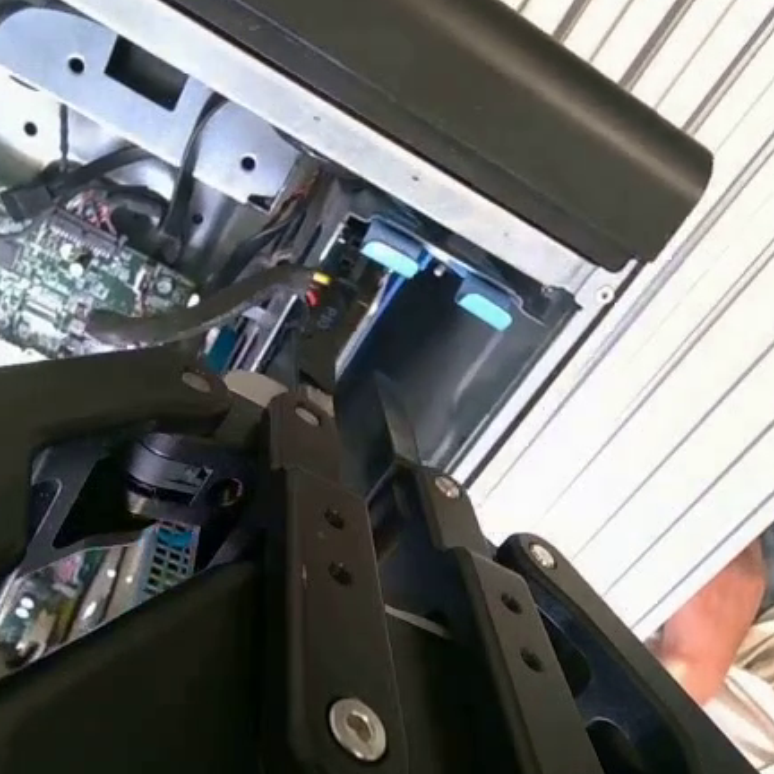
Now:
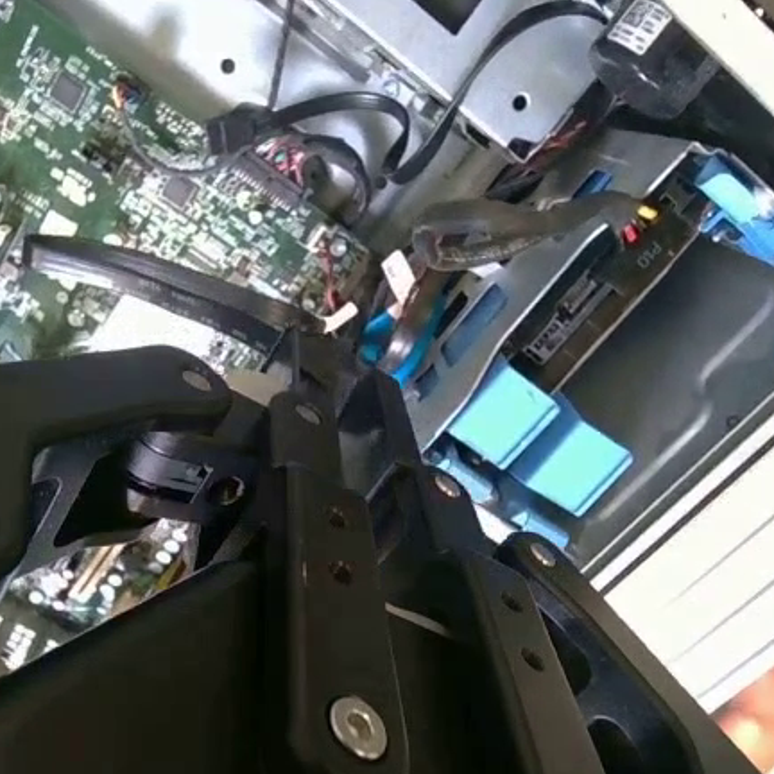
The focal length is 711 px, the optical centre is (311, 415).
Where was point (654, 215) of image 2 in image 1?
[328, 280]
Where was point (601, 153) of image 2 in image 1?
[323, 205]
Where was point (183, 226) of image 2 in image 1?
[17, 282]
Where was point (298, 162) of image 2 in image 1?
[106, 213]
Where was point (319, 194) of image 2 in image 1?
[138, 237]
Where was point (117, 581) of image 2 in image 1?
[29, 604]
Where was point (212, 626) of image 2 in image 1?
on the gripper
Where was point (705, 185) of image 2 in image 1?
[364, 250]
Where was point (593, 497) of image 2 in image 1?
hidden
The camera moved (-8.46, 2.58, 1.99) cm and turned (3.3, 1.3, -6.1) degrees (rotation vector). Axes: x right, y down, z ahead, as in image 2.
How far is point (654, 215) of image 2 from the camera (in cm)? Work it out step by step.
In image 1: (328, 280)
Lens distortion: small
With the camera's turn undone = (328, 280) rotated by (-3.3, -1.3, 6.1) degrees = (324, 324)
Shift in x = 324 - 654 = -330 px
Pixels from centre = 324 - 311 = 13 px
Depth = (focal length * move right - pixels from centre * move ahead) / shift = (711 * (-8.46) - 13 * 1.99) / (-330) = (-6015.06 - 25.87) / (-330) = -6040.93 / (-330) = 18.3 cm
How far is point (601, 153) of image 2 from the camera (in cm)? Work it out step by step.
In image 1: (323, 205)
Lens distortion: small
With the camera's turn undone = (323, 205) rotated by (-3.3, -1.3, 6.1) degrees = (327, 250)
Shift in x = 327 - 601 = -274 px
Pixels from centre = 327 - 311 = 16 px
Depth = (focal length * move right - pixels from centre * move ahead) / shift = (711 * (-8.46) - 16 * 1.99) / (-274) = (-6015.06 - 31.84) / (-274) = -6046.9 / (-274) = 22.1 cm
